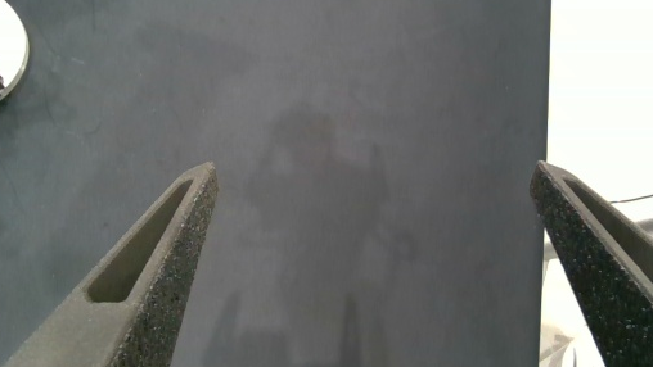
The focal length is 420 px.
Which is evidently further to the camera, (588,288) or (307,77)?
(307,77)

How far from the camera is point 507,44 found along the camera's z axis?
0.497m

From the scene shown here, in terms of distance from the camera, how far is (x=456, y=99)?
0.462 meters

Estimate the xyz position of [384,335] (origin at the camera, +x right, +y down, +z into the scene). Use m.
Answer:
(0.054, 0.140, 0.377)

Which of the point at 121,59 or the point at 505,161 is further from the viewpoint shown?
the point at 505,161

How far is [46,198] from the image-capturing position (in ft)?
1.162

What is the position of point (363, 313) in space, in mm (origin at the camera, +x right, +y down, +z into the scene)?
(34, 120, 379)

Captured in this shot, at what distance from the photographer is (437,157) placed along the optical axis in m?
0.437

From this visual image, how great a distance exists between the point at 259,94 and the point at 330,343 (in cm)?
24.6

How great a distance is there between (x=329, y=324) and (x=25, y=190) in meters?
0.283

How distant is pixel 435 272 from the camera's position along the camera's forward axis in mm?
403

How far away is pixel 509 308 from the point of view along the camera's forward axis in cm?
40.9

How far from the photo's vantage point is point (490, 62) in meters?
0.485

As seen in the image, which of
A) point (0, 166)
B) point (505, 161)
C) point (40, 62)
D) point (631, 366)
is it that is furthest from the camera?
point (505, 161)

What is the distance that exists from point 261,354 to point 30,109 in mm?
295

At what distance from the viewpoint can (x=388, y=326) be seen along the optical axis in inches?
14.98

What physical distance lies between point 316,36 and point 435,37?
138mm

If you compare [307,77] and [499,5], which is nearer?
[307,77]

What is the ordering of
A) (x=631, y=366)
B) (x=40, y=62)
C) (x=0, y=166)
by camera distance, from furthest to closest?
(x=40, y=62), (x=0, y=166), (x=631, y=366)

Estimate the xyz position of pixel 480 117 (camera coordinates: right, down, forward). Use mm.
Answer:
(171, -73, 461)

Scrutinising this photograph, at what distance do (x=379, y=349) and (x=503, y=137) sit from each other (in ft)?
0.870

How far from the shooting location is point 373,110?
1.435ft

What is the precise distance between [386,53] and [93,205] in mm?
327
